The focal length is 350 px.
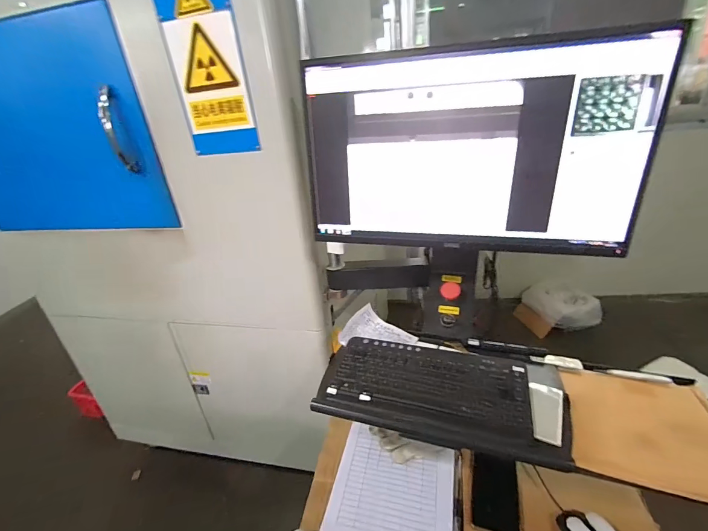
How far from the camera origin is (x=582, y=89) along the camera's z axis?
51.3 centimetres

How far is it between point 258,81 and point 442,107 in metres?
0.35

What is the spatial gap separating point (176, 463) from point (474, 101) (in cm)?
170.6

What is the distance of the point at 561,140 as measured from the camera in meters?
0.54

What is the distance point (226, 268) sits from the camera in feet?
3.81

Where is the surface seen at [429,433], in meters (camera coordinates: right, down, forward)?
(0.115, 0.255, 0.527)

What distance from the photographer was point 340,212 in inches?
27.30

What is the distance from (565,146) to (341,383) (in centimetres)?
51.7

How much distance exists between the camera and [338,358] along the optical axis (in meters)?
0.66

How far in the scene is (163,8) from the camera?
653mm

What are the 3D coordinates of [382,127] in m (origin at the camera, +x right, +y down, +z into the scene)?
(0.049, -0.239, 0.613)

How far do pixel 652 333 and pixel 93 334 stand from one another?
2421mm

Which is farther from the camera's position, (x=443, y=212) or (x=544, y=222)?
(x=443, y=212)

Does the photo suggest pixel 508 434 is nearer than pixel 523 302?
Yes

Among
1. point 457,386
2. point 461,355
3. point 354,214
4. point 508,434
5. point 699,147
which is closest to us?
point 508,434

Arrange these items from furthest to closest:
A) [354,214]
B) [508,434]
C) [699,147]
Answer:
1. [699,147]
2. [354,214]
3. [508,434]

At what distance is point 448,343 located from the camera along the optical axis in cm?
68.4

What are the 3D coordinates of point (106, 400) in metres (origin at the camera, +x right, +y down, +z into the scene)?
(-0.988, 0.538, 1.366)

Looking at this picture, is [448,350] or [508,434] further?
[448,350]

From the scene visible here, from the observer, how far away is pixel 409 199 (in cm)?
66.4

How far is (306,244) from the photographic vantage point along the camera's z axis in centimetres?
85.1

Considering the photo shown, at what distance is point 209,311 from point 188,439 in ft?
2.18

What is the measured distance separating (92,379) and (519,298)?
2.09 m
